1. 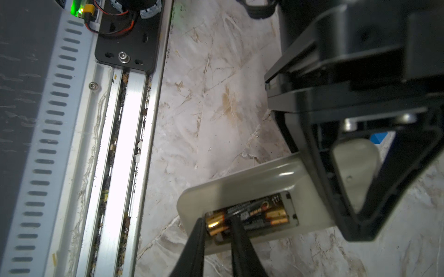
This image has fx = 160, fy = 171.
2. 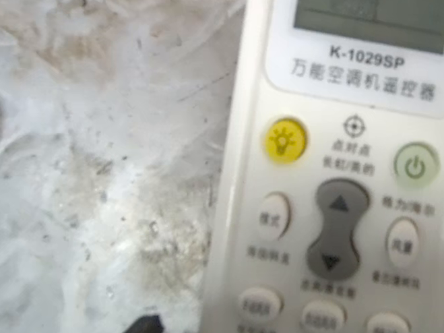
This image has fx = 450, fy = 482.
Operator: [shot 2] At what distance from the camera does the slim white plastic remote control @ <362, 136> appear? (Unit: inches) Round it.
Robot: 3 inches.
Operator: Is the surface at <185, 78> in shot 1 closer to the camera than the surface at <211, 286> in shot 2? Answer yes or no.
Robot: No.
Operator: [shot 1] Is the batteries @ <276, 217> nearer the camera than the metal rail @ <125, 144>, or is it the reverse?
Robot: The batteries.
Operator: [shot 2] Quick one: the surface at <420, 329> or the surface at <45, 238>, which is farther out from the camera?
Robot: The surface at <45, 238>.
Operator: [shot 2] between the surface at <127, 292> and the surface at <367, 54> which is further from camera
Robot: The surface at <127, 292>.
